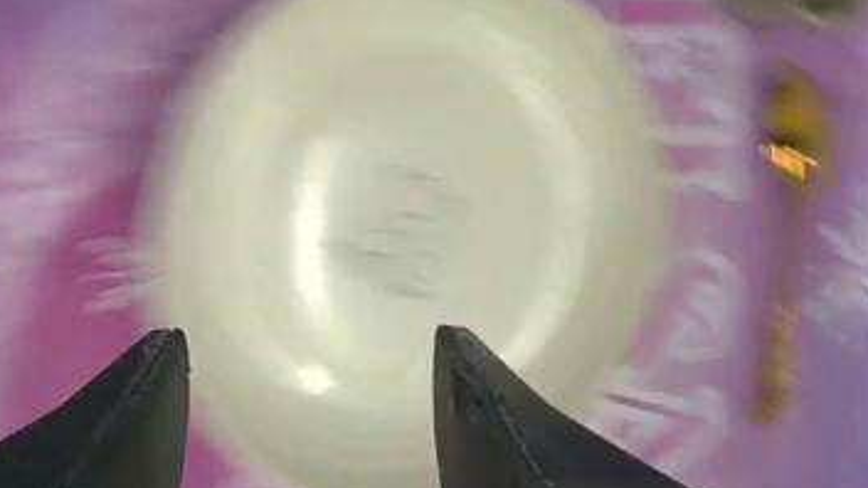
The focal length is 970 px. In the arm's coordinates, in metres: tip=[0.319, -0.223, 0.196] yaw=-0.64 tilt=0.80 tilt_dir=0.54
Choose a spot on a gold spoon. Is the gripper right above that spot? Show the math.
Gold spoon: pixel (795, 122)
Where the gripper would land: (114, 213)
Offset right in the image ≈ 0.288 m
Offset up in the image ≈ 0.024 m
Image right, in the arm's axes = (cos(yaw), sin(yaw)) = (cos(-0.64), sin(-0.64)) = (0.802, -0.597)
Image up, in the arm's axes = (-sin(yaw), cos(yaw)) = (0.597, 0.802)
Move = offset right * image right + offset up * image up = 0.288 * (0.802, -0.597) + 0.024 * (0.597, 0.802) = (0.245, -0.153) m
New position = tip + move = (0.319, -0.223) + (0.245, -0.153) = (0.564, -0.376) m
Length of the move = sqrt(0.245^2 + (-0.153)^2) = 0.289 m
Lined up (within 0.02 m)? 0.289 >= 0.02, so no
